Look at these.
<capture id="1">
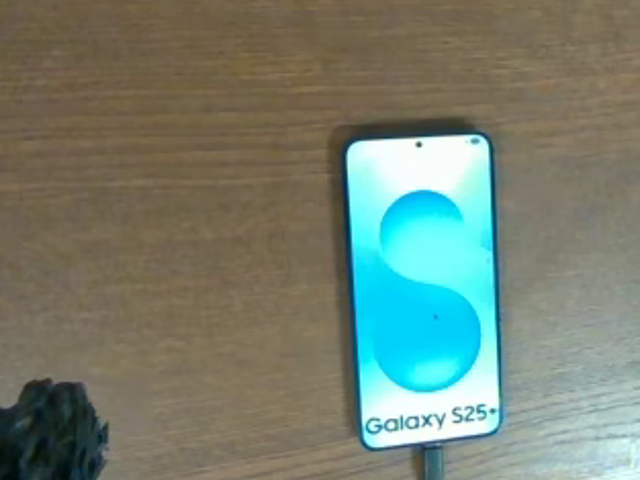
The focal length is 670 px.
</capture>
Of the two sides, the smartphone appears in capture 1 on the right.
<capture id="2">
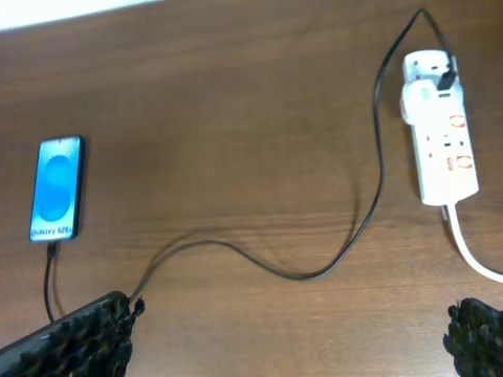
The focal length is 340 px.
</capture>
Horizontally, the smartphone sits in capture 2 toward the left.
